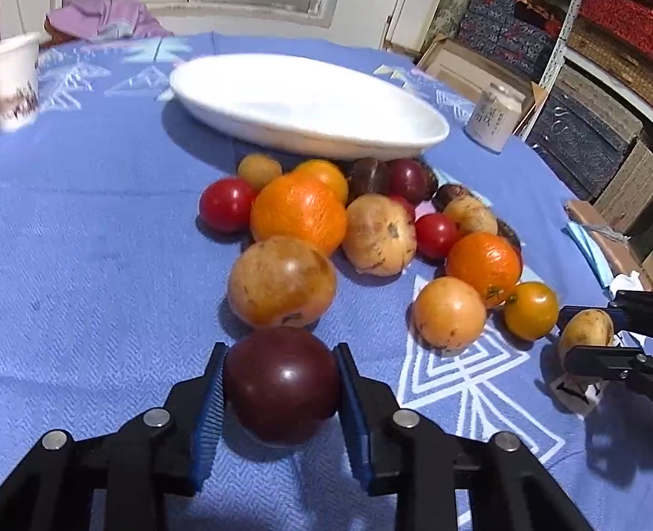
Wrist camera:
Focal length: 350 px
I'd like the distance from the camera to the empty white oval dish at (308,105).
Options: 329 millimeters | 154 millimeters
329 millimeters
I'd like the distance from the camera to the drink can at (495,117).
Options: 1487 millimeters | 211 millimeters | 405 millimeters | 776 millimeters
405 millimeters
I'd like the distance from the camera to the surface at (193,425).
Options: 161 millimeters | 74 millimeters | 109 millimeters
74 millimeters
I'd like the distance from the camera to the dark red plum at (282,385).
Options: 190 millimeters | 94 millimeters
94 millimeters
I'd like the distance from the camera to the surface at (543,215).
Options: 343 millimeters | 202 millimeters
343 millimeters
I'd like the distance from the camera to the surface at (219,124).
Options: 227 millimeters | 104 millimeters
227 millimeters
